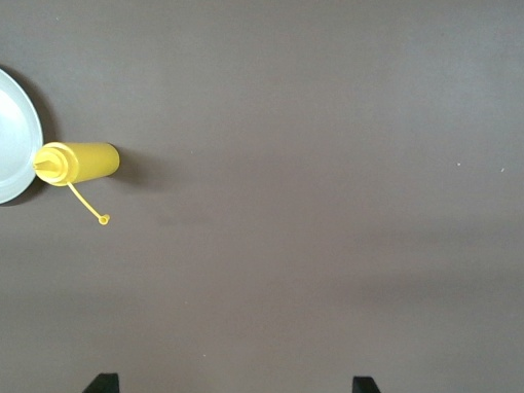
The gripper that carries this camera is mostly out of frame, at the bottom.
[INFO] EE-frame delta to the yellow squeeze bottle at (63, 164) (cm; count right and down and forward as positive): -20.4, -11.1, +27.8
